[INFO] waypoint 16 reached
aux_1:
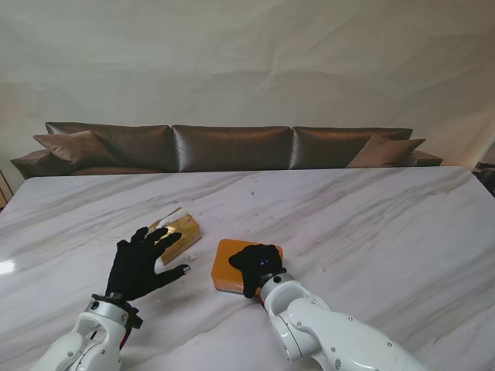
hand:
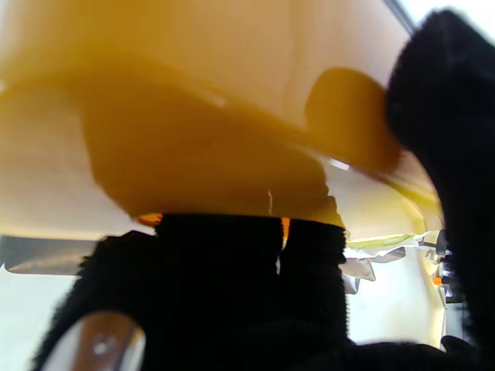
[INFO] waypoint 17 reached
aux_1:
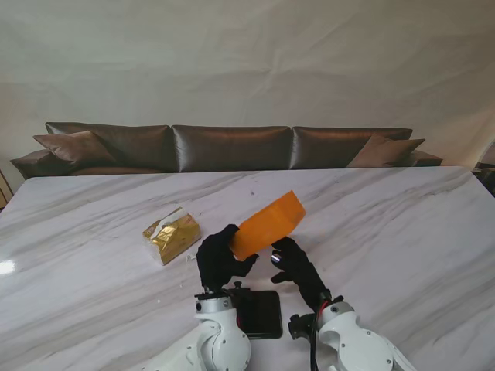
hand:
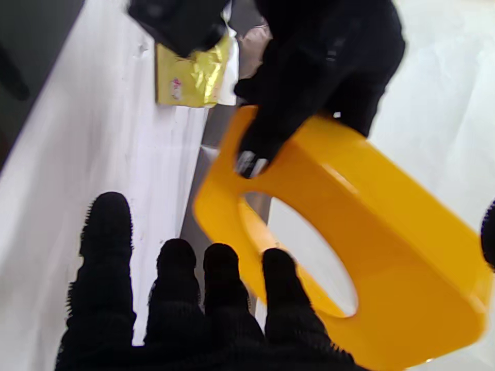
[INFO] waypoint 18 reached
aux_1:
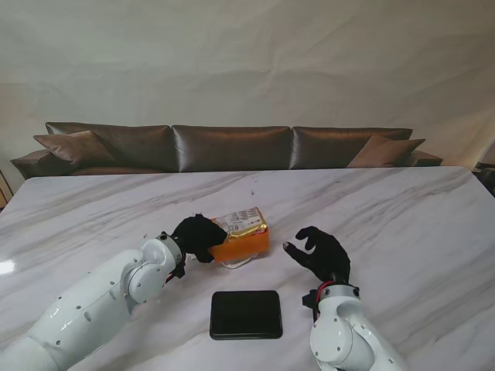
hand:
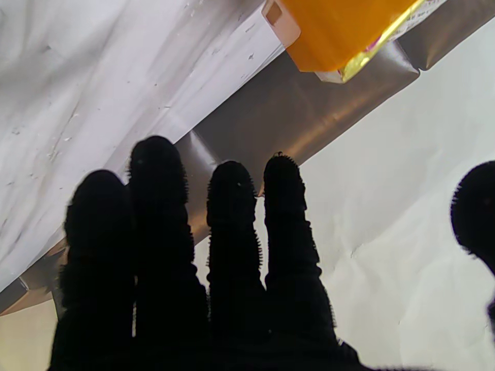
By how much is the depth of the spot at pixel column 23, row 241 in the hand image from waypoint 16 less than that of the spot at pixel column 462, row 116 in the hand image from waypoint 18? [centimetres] 13.9 centimeters
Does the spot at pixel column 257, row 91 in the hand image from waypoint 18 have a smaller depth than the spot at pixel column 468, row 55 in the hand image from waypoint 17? yes
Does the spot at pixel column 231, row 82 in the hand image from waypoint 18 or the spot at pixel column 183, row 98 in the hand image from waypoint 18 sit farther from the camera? the spot at pixel column 231, row 82 in the hand image from waypoint 18
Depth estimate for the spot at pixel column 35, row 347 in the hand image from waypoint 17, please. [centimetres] 20.0 centimeters
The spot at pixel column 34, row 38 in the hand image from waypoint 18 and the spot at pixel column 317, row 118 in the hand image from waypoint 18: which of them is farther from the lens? the spot at pixel column 317, row 118 in the hand image from waypoint 18
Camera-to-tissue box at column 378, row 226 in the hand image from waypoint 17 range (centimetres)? 15.1 centimeters
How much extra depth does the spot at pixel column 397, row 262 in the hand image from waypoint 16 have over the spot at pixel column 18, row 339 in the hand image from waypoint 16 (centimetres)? 50.1 centimeters
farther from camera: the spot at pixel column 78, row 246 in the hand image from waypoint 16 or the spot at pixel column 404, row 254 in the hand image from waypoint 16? the spot at pixel column 404, row 254 in the hand image from waypoint 16
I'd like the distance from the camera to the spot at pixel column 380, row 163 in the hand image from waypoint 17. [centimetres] 17.7 centimeters
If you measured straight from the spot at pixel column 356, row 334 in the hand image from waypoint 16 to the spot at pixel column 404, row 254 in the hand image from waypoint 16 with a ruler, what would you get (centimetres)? 28.9 centimeters
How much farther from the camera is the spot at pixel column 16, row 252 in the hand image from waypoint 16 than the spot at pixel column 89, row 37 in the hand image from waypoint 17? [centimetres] 18.2 centimeters
